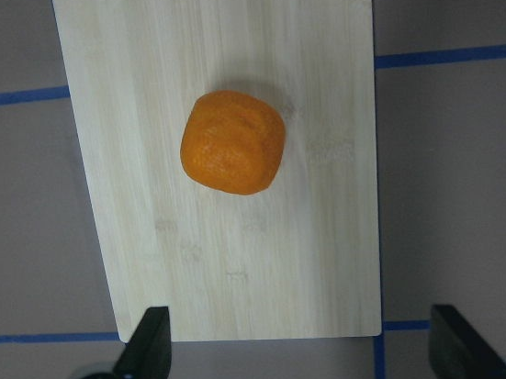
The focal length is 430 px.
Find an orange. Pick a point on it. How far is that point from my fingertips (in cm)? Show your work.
Where the fingertips would meet: pixel (296, 316), depth ≈ 16.0 cm
Orange: pixel (233, 139), depth ≈ 27.8 cm
Forward = object depth − fingertip depth = 27.8 − 16.0 = 11.8 cm
Right of the fingertips ≈ -3.2 cm
Down from the fingertips ≈ -7.3 cm
Total distance = √(forward² + right² + down²) = √(11.8² + (-3.2)² + (-7.3)²) = 14.2 cm
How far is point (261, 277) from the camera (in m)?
0.378
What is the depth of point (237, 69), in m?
0.332
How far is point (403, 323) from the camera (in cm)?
39.1
